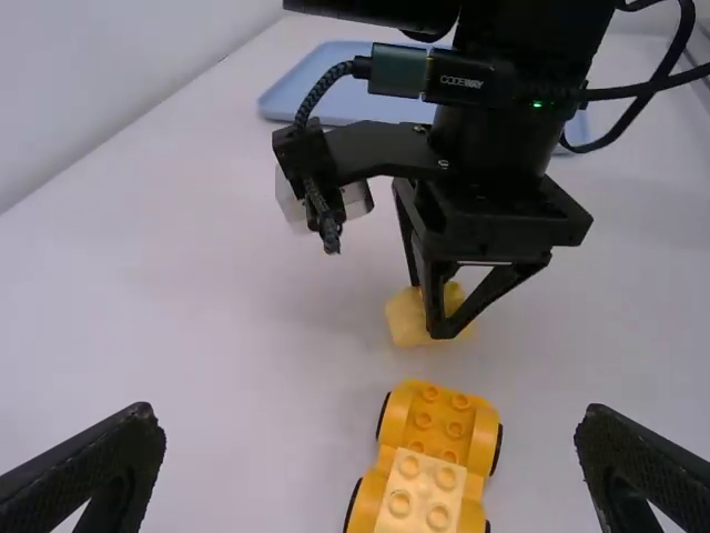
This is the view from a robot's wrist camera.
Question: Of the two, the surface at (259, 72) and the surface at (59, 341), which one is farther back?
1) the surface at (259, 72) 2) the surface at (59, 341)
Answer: 1

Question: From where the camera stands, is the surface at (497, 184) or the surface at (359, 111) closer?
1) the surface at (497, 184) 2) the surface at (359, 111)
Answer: 1

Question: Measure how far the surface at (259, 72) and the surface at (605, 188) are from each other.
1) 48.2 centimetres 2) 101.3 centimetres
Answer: 1

